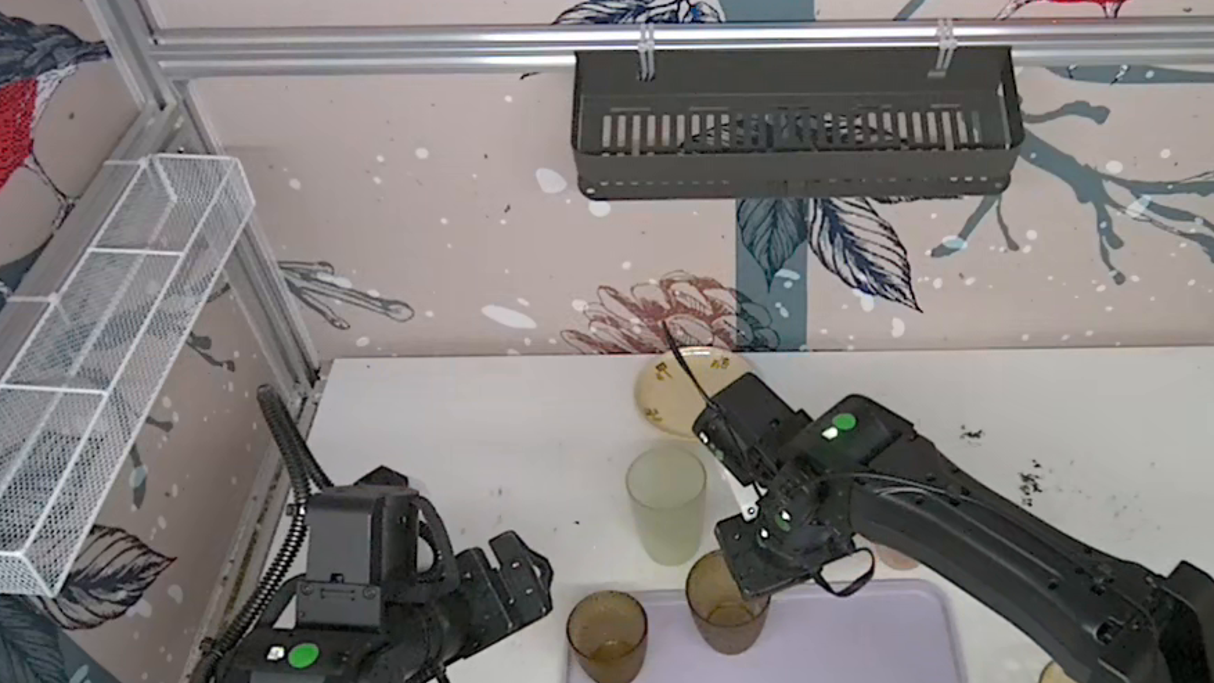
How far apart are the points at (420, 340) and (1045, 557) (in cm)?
90.1
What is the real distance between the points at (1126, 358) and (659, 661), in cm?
69.6
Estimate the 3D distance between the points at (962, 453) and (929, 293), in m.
0.203
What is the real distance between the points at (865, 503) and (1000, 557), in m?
0.086
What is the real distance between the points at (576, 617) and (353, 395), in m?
0.489
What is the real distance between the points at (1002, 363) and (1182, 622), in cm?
69.3
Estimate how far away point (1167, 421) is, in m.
1.172
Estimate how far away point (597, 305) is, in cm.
121.3
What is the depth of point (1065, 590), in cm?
55.7
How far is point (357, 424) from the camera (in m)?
1.197
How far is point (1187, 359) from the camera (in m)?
1.226
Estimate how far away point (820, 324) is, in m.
1.232
